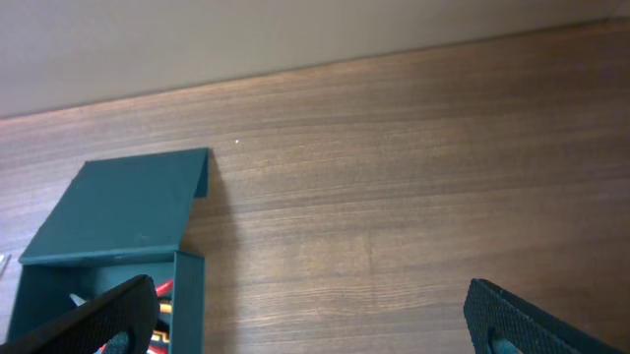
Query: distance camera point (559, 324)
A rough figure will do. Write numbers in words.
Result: Sixty-six millimetres.
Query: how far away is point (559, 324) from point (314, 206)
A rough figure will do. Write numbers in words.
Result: Three hundred ninety-two millimetres.
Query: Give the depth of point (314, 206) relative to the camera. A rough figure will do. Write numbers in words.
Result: Four hundred fifty-five millimetres.
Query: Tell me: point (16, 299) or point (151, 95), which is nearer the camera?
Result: Point (16, 299).
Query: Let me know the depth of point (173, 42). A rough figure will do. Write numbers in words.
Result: Four hundred fifty-five millimetres.
